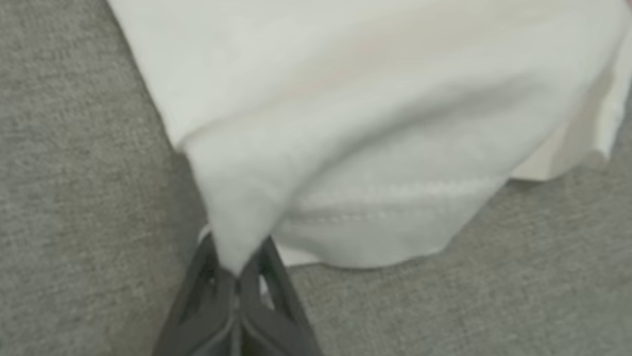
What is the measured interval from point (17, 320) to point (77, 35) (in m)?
0.055

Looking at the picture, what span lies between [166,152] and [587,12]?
0.096 meters

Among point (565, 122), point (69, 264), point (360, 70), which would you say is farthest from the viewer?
point (565, 122)

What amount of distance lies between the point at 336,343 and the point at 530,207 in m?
0.059

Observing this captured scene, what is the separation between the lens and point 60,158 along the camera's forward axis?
0.290 ft

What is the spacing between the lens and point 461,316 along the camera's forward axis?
11.6cm

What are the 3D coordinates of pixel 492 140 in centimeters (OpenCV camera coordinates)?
(3.4, -0.7, 11.2)

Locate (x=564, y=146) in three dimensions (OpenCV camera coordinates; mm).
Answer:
(54, -7, 128)

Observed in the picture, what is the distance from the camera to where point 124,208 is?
91 millimetres

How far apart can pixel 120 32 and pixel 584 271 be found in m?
0.119

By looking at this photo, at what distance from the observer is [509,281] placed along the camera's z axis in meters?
0.124

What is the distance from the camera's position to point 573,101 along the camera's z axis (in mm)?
119

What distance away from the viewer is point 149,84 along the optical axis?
9.8cm

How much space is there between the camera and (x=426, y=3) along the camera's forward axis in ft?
0.406

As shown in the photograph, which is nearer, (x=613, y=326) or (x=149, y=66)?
(x=149, y=66)

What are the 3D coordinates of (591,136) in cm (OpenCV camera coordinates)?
(5.8, -0.9, 12.4)

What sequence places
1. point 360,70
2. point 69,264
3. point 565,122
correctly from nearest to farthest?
point 69,264 → point 360,70 → point 565,122

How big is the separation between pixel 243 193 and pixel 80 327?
36mm

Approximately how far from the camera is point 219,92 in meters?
0.101

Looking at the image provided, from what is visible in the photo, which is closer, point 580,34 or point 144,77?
point 144,77

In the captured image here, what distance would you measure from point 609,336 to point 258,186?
9.9cm

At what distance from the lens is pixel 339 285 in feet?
0.348

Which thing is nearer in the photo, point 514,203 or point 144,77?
point 144,77
